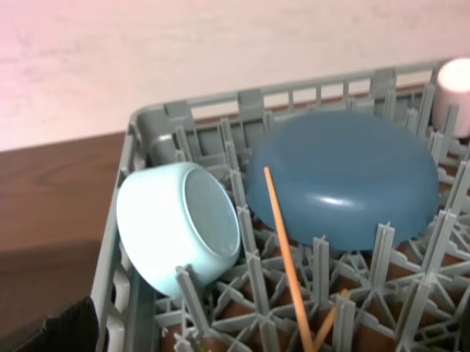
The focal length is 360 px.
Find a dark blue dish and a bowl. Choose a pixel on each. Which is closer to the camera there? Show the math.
Dark blue dish: pixel (350, 164), depth ≈ 31.7 cm
Bowl: pixel (175, 211), depth ≈ 26.2 cm
Comparison: 26.2 < 31.7
Closer: bowl
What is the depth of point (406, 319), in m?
0.28
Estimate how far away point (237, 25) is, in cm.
54.0
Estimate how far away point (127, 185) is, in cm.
27.8
